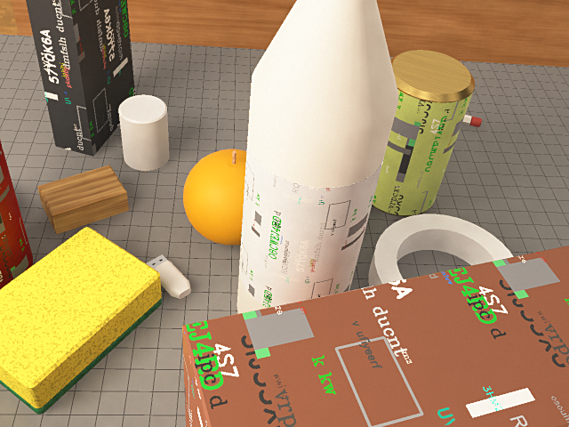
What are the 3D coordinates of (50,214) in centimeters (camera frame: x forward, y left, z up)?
(48.0, 17.5, -0.1)

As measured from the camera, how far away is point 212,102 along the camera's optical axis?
2.052 feet

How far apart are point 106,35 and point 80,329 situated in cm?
24.9

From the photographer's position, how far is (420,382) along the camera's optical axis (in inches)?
7.27

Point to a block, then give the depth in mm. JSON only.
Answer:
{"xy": [83, 198], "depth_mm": 486}

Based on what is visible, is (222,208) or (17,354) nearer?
(17,354)

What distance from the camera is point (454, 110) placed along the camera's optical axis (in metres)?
0.461

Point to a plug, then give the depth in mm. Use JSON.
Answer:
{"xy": [171, 277], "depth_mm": 456}

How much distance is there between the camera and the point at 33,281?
414mm

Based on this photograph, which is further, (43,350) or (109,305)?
(109,305)

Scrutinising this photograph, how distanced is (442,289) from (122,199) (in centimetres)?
34.2

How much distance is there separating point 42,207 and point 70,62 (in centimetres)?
11.5

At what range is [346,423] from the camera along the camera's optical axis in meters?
0.173

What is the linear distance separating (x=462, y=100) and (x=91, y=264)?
28.1cm

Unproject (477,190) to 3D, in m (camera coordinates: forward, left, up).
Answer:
(0.569, -0.171, 0.020)

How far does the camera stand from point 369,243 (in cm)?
51.2

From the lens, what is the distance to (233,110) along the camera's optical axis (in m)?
0.619

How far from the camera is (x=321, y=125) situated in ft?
0.992

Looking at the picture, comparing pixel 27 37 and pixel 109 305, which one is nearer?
pixel 109 305
